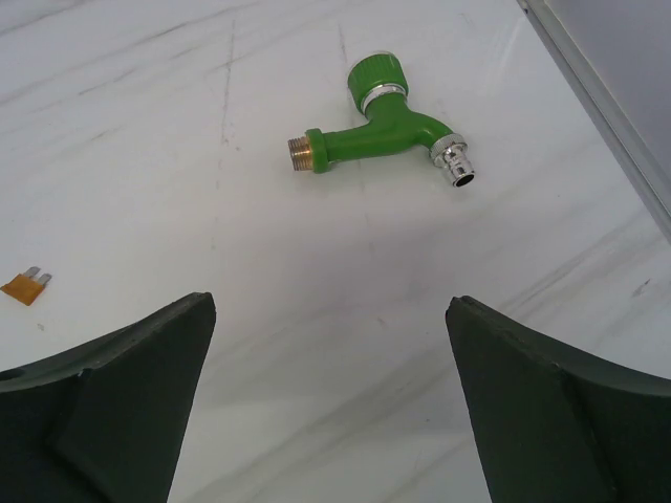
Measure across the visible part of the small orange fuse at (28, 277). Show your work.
Physical size ≈ 1.9 cm
Opposite edges: (15, 297), (36, 267)
Size in the image = √((36 - 15)² + (297 - 267)²) = 37 px
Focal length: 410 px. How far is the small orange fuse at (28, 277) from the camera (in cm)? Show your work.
Depth = focal length × physical size / size in the image = 410 × 1.9 / 37 = 21.1 cm
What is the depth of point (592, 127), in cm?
29.0
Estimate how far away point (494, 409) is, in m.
0.109
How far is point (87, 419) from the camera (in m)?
0.074
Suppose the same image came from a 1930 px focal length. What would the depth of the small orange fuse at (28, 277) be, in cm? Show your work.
Depth = focal length × physical size / size in the image = 1930 × 1.9 / 37 = 99.1 cm
